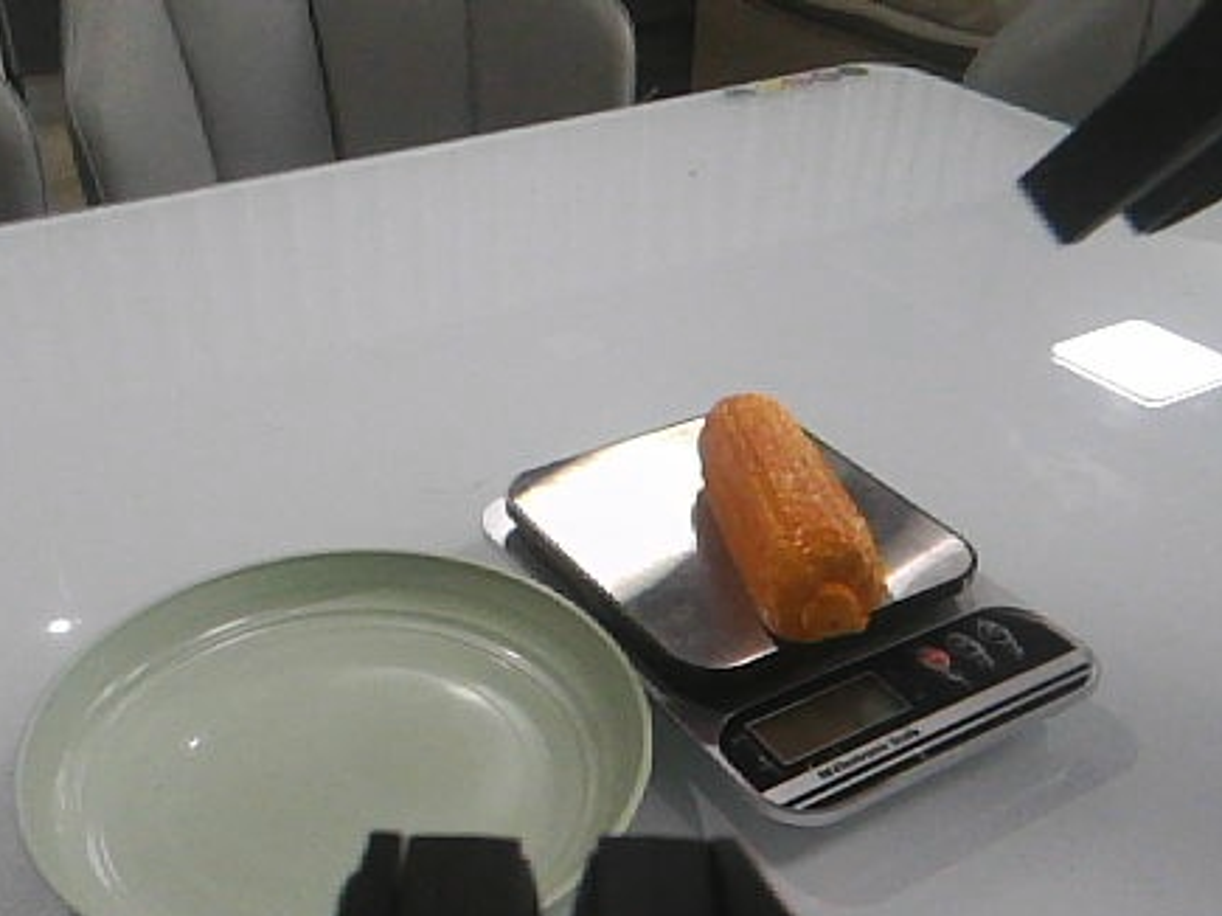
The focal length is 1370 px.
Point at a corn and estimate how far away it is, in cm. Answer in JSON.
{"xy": [799, 540], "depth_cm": 44.3}
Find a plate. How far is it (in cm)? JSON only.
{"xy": [301, 703], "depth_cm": 47.7}
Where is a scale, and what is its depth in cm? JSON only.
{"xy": [818, 729], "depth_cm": 44.9}
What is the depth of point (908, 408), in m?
0.668
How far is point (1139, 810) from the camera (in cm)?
45.5
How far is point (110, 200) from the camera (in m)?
1.027
